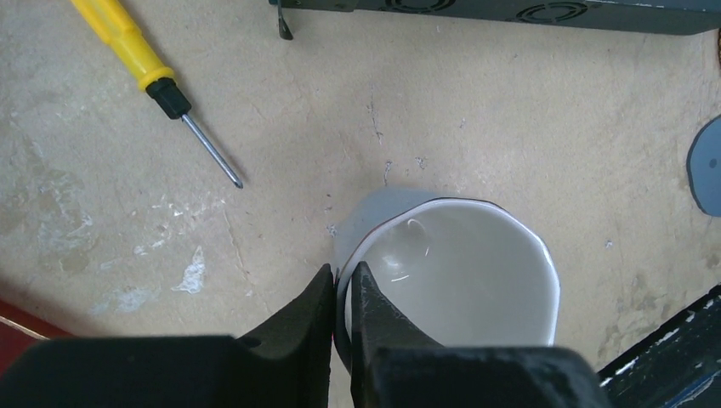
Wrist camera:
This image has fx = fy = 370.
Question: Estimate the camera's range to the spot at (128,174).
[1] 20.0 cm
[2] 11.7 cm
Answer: 1

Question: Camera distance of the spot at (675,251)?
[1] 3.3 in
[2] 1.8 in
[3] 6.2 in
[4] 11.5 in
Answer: 4

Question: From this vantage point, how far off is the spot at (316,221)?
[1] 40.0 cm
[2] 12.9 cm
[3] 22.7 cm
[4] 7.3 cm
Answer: 3

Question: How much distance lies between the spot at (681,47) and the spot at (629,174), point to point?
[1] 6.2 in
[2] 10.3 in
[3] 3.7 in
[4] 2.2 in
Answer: 3

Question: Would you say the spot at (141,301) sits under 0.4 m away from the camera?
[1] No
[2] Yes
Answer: 2

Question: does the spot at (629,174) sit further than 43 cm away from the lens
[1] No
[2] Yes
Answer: 1

